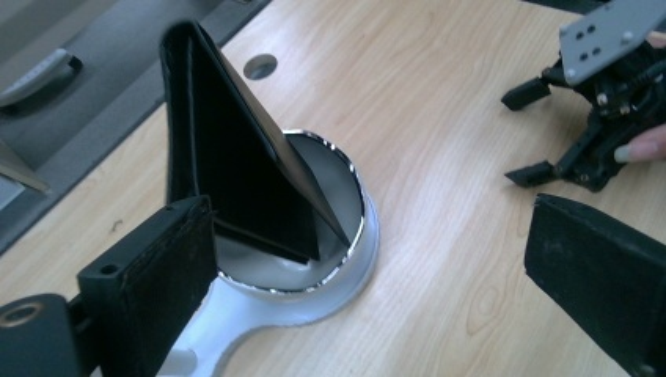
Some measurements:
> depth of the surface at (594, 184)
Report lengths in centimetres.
27.6 cm.
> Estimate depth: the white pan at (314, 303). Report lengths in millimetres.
296 mm.
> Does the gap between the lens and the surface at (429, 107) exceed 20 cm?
Yes.
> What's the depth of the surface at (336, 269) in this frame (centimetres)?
24.8 cm.
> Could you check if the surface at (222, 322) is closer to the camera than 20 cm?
No.
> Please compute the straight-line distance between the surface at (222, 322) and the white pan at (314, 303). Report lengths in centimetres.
8.6 cm.
